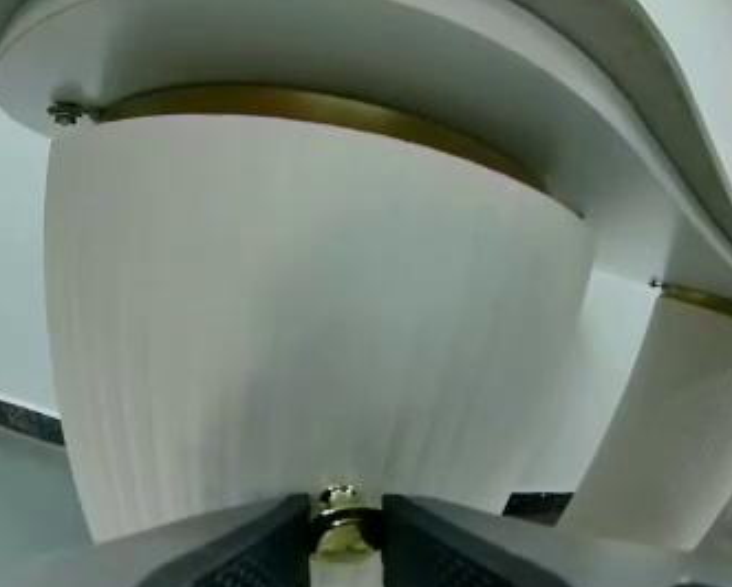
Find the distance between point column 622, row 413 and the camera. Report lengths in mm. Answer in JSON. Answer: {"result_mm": 529}
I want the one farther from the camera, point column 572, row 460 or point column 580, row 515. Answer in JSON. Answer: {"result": "point column 572, row 460"}
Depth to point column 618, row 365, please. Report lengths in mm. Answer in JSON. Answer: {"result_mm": 804}
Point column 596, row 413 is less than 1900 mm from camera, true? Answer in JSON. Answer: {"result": true}
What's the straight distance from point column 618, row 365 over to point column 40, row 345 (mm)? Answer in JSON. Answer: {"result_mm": 1611}
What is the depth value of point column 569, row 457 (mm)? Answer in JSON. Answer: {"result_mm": 856}
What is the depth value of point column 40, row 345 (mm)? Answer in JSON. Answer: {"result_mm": 666}
